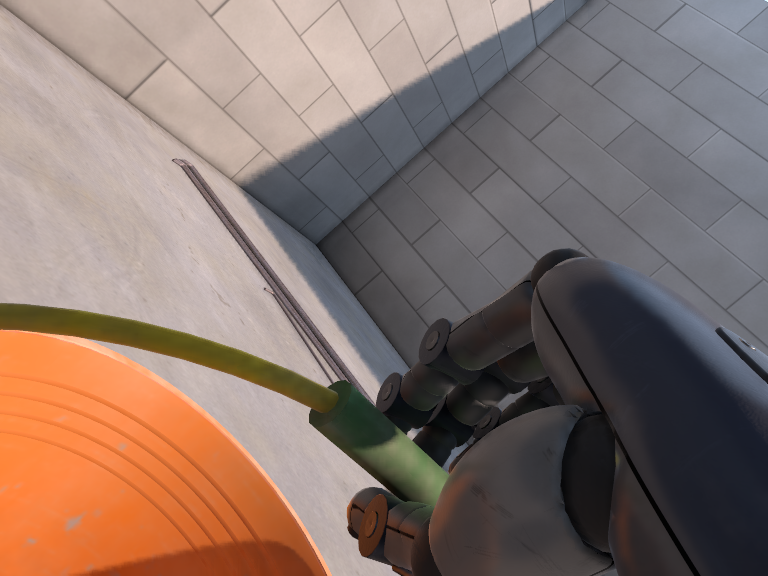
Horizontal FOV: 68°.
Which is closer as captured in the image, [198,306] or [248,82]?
[198,306]

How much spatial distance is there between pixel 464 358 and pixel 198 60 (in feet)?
6.87

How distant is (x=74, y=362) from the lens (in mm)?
304

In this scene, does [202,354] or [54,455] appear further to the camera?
[54,455]

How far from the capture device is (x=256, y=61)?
2108 millimetres

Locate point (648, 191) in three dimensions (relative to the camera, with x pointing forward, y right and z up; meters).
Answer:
(2.606, 1.214, 0.443)

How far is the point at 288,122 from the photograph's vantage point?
2412 mm

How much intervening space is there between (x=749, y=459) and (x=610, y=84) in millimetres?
3127

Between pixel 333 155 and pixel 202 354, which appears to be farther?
pixel 333 155

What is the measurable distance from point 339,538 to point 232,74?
1.73 metres

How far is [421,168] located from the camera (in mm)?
3069

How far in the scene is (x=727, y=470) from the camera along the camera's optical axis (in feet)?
0.24

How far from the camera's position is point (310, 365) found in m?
1.49

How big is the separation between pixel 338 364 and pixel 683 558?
1.64m

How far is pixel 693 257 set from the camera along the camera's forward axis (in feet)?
8.06

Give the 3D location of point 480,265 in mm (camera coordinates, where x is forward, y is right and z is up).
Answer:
(2792, 474, 111)

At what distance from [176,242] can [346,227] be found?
6.063ft

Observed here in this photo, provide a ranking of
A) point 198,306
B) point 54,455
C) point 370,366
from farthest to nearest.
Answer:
point 370,366, point 198,306, point 54,455

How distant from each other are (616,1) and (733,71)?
70.8 centimetres

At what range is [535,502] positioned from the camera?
9.3cm

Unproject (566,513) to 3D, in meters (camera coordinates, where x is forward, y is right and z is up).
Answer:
(0.091, 0.029, -0.036)

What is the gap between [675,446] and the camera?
79mm

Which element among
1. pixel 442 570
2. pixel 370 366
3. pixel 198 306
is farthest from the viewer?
pixel 370 366
